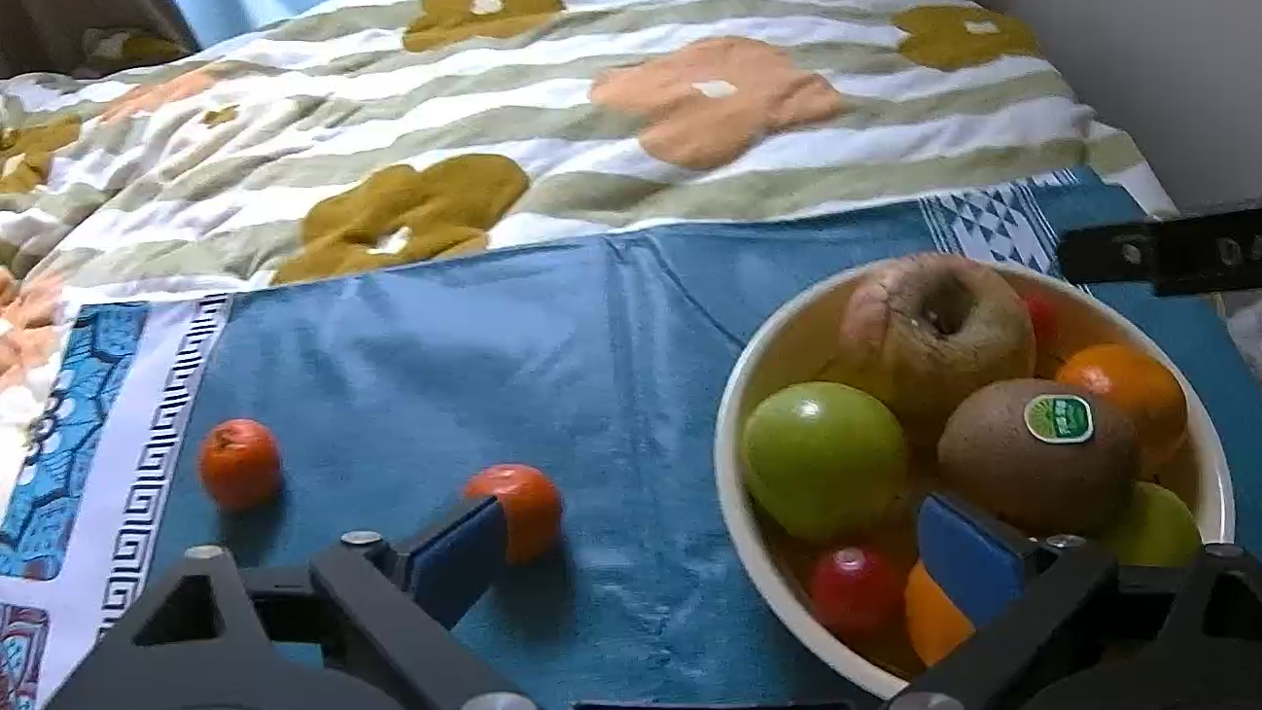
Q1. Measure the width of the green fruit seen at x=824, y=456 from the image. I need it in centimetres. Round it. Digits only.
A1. 5

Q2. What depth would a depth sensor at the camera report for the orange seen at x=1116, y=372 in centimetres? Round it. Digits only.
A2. 25

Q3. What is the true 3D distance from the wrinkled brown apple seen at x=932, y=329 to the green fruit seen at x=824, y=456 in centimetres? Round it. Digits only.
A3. 6

